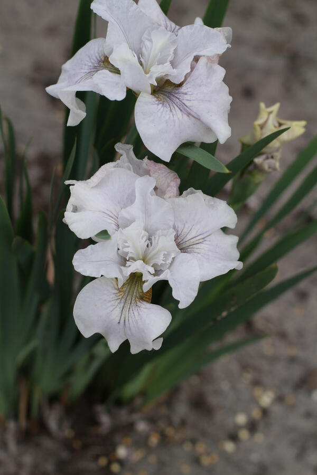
| the pale yellow flower bud seen at (272,126) distance from the iris bloom seen at (143,247) | 11.5 centimeters. |
| the pale yellow flower bud est. width | 4.1 centimeters. |
| width of the iris bloom seen at (143,247) | 10.0 centimeters. |
| depth reading for the pale yellow flower bud | 40.8 centimeters. |
